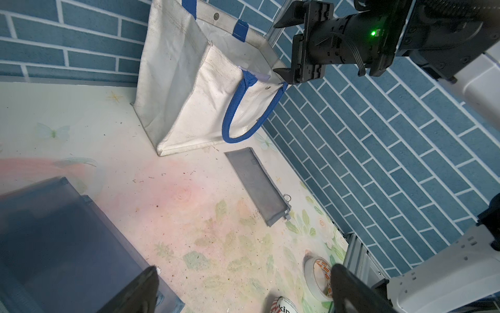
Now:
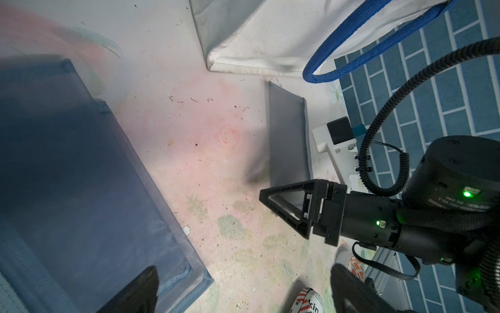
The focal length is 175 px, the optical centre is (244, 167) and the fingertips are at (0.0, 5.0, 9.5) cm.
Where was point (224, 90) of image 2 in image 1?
[173, 165]
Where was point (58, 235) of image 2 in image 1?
[58, 292]
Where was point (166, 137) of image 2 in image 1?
[133, 207]
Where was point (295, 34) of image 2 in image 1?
[207, 121]
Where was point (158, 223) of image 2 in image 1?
[133, 268]
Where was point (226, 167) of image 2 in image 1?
[184, 216]
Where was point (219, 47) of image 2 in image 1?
[163, 141]
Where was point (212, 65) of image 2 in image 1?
[161, 152]
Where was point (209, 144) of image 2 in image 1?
[167, 203]
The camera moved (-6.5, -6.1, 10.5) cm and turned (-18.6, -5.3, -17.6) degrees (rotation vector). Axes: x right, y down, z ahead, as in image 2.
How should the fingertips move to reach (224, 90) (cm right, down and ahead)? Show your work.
In image 1: (173, 165)
Lens distortion: small
Without the rotation = (173, 165) rotated by (18.6, 5.3, 17.6) degrees = (199, 87)
Disparity in x = 199 - 224 = -25 px
Pixels from centre = 199 - 244 = -45 px
Depth = (focal length × move right - pixels from centre × move ahead) / disparity = (175 × (-6.5) - (-45) × 10.5) / (-25) = (-1137.5 - (-472.5)) / (-25) = -665 / (-25) = 26.6 cm
Right of the camera ≈ -3.1 cm
Down from the camera ≈ -11.1 cm
From the fingertips = (right, down, depth) - fingertips = (-3.1, -11.1, 26.6) - (0.0, 5.0, 9.5) = (-3.1, -16.1, 17.1) cm
Between the fingers? no
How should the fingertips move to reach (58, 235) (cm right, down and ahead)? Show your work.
In image 1: (58, 292)
Lens distortion: small, but non-square pixels can throw off triangulation
Depth by eye ≈ 15.4 cm
Right of the camera ≈ -16.5 cm
Down from the camera ≈ 5.5 cm
From the fingertips = (right, down, depth) - fingertips = (-16.5, 5.5, 15.4) - (0.0, 5.0, 9.5) = (-16.5, 0.5, 5.9) cm
Between the fingers? no
